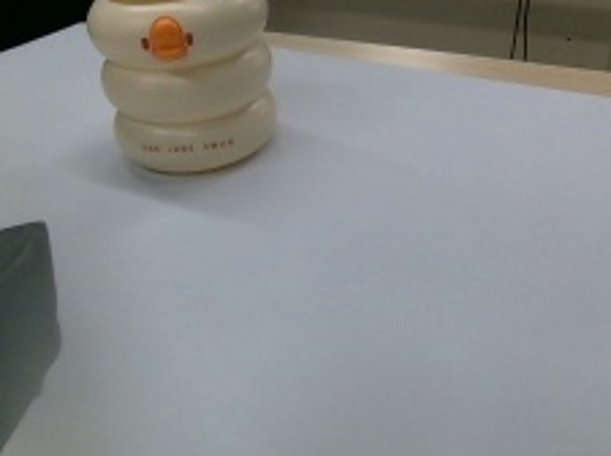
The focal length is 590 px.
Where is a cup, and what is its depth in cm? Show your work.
Position in the image: (186, 71)
Edge pixels: (101, 81), (268, 64)
Span in the image = sqrt((268 - 101)^2 + (81 - 64)^2) = 168 px
True span ≈ 9.5 cm
Depth = focal length * true span / span in the image = 590 * 9.5 / 168 = 33.4 cm
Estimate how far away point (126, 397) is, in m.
0.212
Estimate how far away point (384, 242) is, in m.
0.276
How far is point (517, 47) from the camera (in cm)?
145.2
